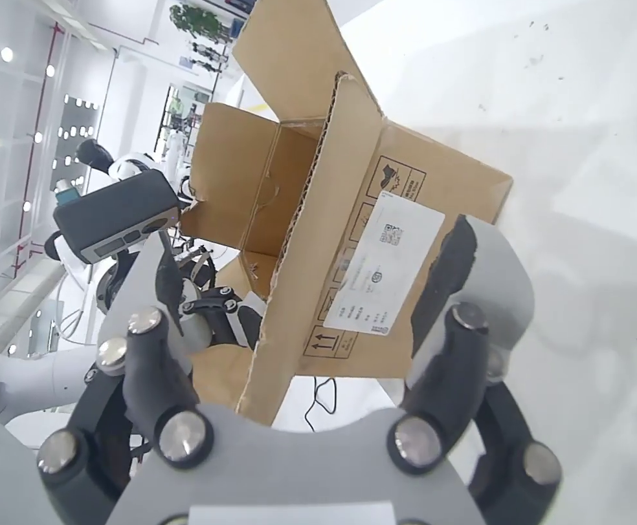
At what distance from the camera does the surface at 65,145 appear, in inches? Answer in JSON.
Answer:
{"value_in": 271.1}
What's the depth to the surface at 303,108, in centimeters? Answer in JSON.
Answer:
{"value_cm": 25.8}
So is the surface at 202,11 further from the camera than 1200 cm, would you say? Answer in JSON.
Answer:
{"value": false}
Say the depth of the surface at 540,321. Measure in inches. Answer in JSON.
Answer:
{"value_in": 10.1}
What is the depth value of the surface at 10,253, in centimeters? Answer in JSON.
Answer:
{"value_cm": 672.3}
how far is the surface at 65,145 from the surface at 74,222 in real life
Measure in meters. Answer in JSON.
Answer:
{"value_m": 9.468}
